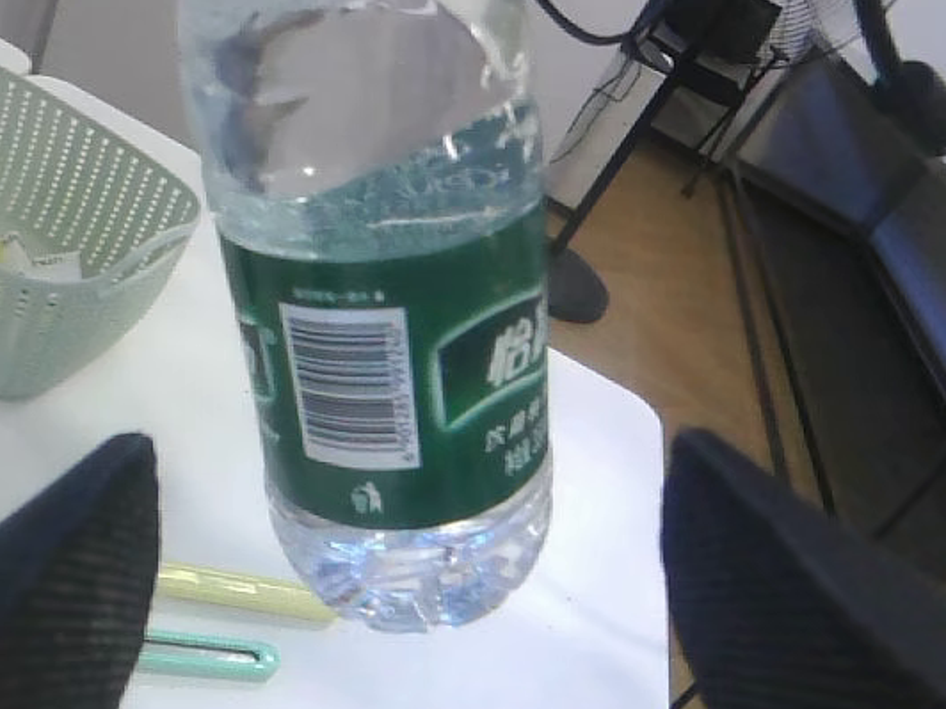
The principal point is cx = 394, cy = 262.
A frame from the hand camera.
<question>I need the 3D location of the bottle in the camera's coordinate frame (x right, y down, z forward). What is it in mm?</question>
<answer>(-7, -33, 150)</answer>
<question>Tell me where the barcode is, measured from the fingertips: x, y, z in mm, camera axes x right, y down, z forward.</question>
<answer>(-11, -15, 40)</answer>
